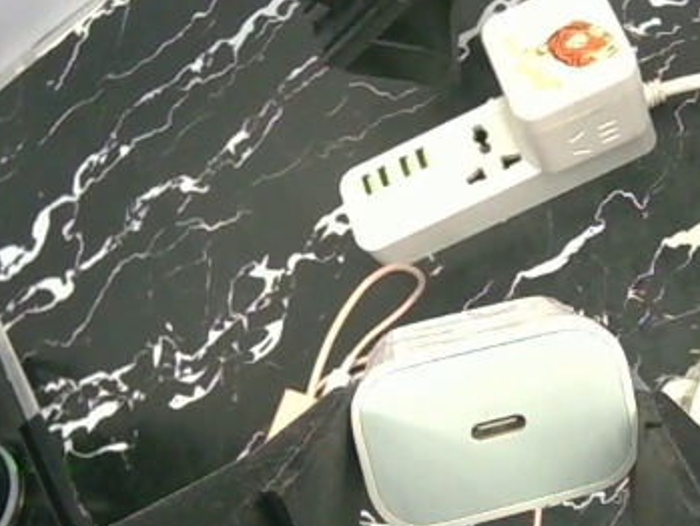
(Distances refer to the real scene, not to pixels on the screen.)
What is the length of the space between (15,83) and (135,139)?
0.115 metres

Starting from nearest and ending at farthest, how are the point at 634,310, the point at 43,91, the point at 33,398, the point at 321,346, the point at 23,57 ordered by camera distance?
1. the point at 634,310
2. the point at 321,346
3. the point at 33,398
4. the point at 43,91
5. the point at 23,57

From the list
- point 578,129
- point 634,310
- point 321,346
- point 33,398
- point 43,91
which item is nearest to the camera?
point 578,129

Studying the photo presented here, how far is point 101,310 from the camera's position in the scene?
54.8 centimetres

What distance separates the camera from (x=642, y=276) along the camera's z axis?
1.331 feet

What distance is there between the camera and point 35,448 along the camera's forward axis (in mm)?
534

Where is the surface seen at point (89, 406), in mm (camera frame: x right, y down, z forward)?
(-142, 82, 529)

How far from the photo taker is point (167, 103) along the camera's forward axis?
577 millimetres

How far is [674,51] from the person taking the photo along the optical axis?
43.6 centimetres

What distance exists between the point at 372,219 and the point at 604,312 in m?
0.125

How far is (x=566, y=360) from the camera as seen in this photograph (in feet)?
0.415

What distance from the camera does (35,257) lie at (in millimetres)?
584

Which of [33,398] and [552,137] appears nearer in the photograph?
[552,137]

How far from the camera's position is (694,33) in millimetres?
434

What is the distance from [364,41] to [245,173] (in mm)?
174

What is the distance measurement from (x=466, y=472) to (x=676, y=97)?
354mm

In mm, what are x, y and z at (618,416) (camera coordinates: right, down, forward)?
(41, 23, 127)

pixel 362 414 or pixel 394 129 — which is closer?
pixel 362 414

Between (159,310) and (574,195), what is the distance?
0.246 meters

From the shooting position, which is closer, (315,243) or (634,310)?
(634,310)

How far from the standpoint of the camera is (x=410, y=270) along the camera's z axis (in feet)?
1.515

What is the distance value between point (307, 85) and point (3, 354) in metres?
0.243

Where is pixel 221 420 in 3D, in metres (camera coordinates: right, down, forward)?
(-0.065, 0.085, 0.486)
